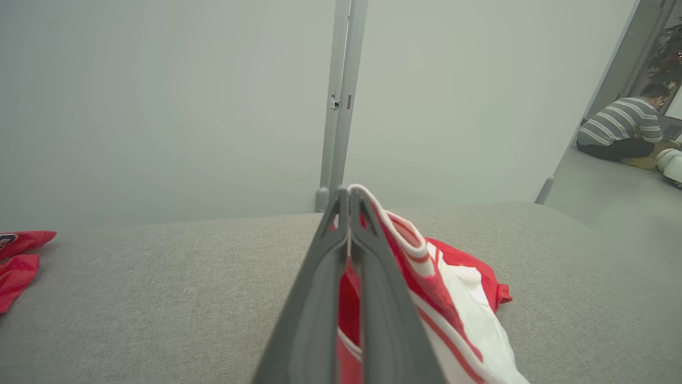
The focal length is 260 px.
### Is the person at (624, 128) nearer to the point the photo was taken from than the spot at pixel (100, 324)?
No

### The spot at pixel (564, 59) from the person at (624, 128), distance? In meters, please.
1.920

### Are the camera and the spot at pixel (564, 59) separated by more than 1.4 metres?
No

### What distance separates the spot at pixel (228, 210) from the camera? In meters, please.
0.648

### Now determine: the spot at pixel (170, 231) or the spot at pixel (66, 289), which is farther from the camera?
spot at pixel (170, 231)

